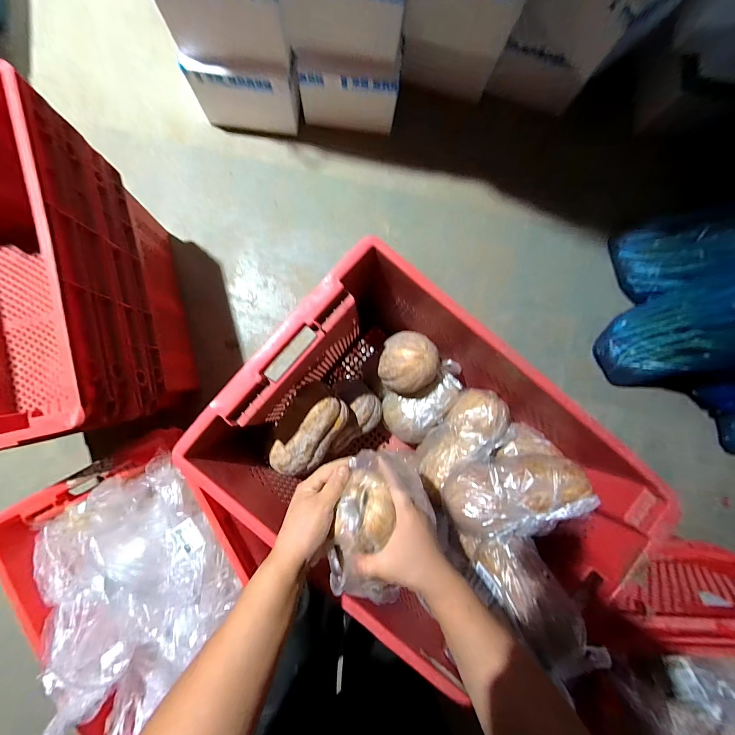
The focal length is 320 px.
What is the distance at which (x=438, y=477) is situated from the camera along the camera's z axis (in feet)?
1.930

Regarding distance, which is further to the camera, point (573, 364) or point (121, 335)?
point (573, 364)

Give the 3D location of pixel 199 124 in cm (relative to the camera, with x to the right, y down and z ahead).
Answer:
(-55.7, -80.3, 105.9)

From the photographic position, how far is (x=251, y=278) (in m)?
1.044

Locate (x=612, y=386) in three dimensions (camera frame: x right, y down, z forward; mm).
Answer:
(828, 63, 1081)

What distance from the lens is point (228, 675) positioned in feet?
0.909

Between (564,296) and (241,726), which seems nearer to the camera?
(241,726)

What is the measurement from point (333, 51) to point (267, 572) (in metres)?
1.192

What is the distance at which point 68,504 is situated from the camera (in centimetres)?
69.7

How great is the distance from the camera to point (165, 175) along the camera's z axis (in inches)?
40.95

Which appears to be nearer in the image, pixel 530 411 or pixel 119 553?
pixel 530 411

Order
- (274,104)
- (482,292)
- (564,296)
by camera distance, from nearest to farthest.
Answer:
(274,104) < (564,296) < (482,292)

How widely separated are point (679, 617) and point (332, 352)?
0.746 m

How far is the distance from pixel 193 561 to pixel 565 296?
127.0 centimetres

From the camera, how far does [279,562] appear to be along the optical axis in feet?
1.063

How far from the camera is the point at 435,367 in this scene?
590mm

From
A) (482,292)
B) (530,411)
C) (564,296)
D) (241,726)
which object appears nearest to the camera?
(241,726)

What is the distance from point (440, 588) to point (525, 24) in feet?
4.720

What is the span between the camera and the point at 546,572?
1.477 feet

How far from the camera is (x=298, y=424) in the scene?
21.81 inches

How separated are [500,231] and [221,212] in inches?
37.82

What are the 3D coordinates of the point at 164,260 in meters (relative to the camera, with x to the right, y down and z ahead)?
(-0.584, -0.309, 0.921)

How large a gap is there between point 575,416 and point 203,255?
1.100 meters
